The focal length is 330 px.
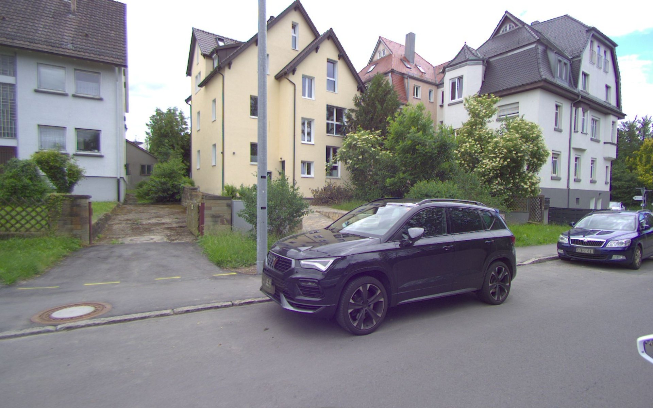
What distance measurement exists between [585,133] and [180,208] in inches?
1203

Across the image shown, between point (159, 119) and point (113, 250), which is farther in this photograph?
point (159, 119)

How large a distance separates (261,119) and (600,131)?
33886 millimetres

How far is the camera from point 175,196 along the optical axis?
64.6 feet

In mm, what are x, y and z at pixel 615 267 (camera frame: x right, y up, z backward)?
(7053, -1431, -8248)

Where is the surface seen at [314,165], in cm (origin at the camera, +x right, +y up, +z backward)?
(-104, 278, -2366)

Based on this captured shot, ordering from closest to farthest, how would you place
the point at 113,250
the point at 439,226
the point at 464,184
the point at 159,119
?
the point at 439,226
the point at 113,250
the point at 464,184
the point at 159,119

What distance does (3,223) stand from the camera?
28.0ft

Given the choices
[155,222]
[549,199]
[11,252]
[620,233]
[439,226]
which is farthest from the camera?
[549,199]

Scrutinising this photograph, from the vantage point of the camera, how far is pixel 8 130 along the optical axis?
1546cm

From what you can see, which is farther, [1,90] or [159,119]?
[159,119]

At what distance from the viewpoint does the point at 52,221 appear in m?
8.76

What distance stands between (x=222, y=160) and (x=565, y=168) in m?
25.0

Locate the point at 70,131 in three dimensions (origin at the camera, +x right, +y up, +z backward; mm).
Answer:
(-12816, 3571, -16593)

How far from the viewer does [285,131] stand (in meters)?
22.5

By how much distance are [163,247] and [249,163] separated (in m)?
14.5

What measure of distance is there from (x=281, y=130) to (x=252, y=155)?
2.60 m

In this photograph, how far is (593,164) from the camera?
2859 centimetres

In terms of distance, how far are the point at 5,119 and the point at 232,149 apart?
10.7m

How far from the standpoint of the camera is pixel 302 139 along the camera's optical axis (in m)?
22.9

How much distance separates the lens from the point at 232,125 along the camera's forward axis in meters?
21.6

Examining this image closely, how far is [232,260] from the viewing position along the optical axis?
7508 millimetres

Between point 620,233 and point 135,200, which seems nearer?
point 620,233
